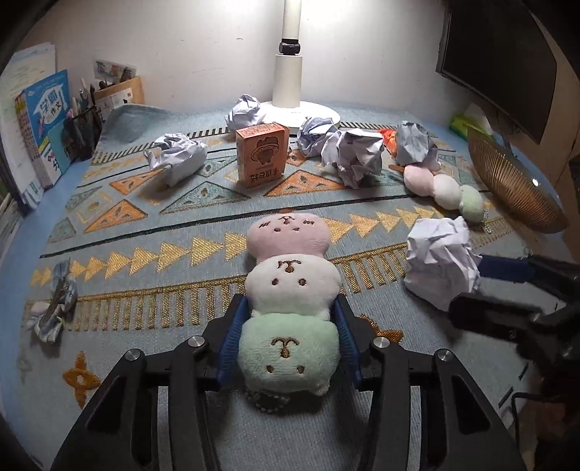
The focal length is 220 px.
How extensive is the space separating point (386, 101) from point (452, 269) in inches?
19.38

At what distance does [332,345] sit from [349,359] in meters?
0.014

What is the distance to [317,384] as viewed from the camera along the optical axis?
83mm

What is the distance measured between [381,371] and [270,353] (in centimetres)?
4.6

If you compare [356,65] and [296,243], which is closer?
[296,243]

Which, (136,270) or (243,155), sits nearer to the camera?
(136,270)

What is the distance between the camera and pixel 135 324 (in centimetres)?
11.4

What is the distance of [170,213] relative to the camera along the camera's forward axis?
181mm

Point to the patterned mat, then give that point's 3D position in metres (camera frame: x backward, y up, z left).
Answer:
(152, 254), at (-0.150, -0.010, 0.105)

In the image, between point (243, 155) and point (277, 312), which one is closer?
point (277, 312)

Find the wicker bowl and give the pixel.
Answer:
(508, 185)

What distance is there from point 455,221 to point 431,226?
0.021m

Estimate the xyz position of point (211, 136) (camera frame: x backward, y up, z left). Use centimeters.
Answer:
(-28.8, 15.5, 11.2)

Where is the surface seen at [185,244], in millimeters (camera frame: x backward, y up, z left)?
(-159, -2, 79)

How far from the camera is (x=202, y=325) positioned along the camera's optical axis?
12.1 cm

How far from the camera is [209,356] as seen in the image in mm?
71

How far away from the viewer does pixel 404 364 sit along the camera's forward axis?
0.201ft

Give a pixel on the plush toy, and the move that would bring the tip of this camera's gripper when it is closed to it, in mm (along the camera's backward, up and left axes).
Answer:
(288, 290), offset (26, 11, -1)

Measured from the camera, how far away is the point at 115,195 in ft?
0.652

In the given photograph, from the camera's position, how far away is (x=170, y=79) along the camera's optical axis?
0.290 meters
